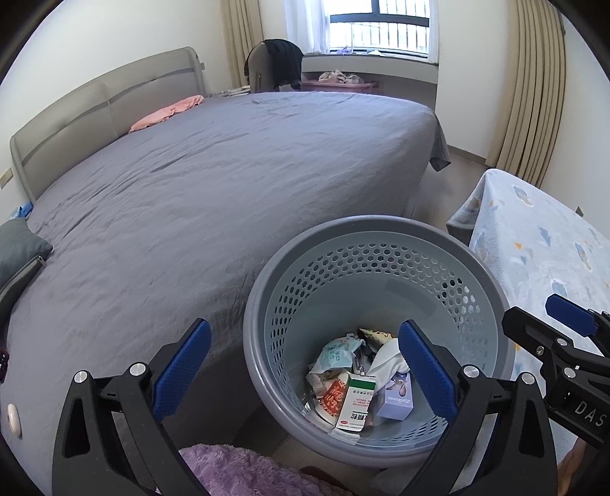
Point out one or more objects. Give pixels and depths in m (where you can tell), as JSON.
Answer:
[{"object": "pink cloth", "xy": [167, 112], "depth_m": 1.319}, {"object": "pale blue patterned blanket", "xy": [541, 260]}, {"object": "grey sheet", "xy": [209, 190], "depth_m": 0.332}, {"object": "lilac carton", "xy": [395, 401], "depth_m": 0.250}, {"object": "green-and-white medicine box", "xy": [357, 404], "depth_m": 0.259}, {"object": "grey perforated waste basket", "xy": [381, 244], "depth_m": 0.294}]

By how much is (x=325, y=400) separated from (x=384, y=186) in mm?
423

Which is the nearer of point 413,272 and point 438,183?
point 413,272

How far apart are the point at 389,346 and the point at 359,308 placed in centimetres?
8.5

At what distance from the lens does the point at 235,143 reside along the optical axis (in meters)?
0.481

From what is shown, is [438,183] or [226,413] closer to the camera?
[226,413]

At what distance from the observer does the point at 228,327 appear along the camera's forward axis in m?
0.226

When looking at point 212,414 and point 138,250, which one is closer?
point 212,414

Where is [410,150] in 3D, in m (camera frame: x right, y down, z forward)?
(0.293, -0.294, 0.562)

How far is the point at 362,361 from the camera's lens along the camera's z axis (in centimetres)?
34.3

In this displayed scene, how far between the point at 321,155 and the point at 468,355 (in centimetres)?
38.7

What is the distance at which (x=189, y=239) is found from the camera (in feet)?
0.847

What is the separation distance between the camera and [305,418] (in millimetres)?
137

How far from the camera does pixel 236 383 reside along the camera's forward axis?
247mm

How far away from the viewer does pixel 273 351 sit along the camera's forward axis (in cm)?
21.0

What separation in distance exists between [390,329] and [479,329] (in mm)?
199

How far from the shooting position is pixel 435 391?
0.066m

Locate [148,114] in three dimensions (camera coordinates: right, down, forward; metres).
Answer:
(-1.296, -1.162, 1.340)
